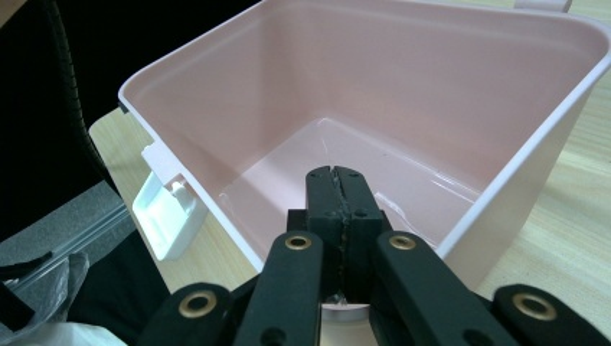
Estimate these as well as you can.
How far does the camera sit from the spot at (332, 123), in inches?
12.4 inches
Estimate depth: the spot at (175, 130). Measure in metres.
0.239 metres
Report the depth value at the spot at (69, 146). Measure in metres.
1.171 metres
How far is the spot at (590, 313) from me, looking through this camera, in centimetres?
16.5 centimetres
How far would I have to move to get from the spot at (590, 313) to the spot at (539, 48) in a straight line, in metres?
0.140 metres
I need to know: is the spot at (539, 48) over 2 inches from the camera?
yes
